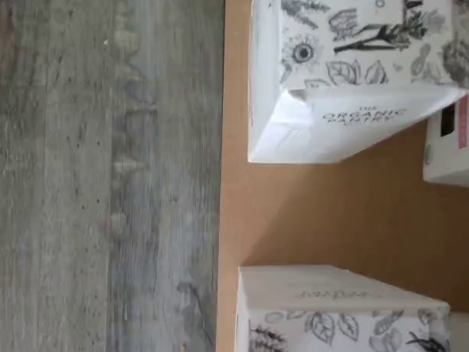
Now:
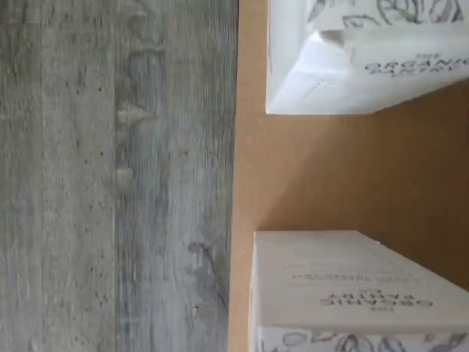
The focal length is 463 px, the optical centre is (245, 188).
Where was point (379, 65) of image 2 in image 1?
[333, 115]
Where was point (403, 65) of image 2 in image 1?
[350, 115]
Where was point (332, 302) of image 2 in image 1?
[304, 296]
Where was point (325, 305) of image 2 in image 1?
[298, 297]
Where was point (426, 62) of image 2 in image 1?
[368, 113]
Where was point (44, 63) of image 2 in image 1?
[48, 120]
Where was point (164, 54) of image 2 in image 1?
[157, 113]
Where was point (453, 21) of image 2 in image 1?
[381, 82]
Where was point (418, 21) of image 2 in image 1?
[357, 83]
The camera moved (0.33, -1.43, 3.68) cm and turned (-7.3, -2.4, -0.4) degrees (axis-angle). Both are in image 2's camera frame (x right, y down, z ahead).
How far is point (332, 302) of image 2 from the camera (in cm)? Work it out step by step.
Same point in image 1: (304, 296)
Lens distortion: small
Corrected for the turn = (304, 296) rotated by (7.3, 2.4, 0.4) degrees = (322, 236)
Disparity in y = 236 - 302 = -66 px
Pixels from centre = 236 - 188 = 48 px
Depth = (focal length * move down - pixels from centre * move ahead) / disparity = (463 * (-1.43) - 48 * 3.68) / (-66) = (-662.09 - 176.64) / (-66) = -838.73 / (-66) = 12.7 cm
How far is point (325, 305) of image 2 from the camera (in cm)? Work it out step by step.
Same point in image 1: (298, 297)
Lens distortion: small
Corrected for the turn = (298, 297) rotated by (7.3, 2.4, 0.4) degrees = (316, 237)
Disparity in y = 237 - 305 = -68 px
Pixels from centre = 237 - 188 = 49 px
Depth = (focal length * move down - pixels from centre * move ahead) / disparity = (463 * (-1.43) - 49 * 3.68) / (-68) = (-662.09 - 180.32) / (-68) = -842.41 / (-68) = 12.4 cm
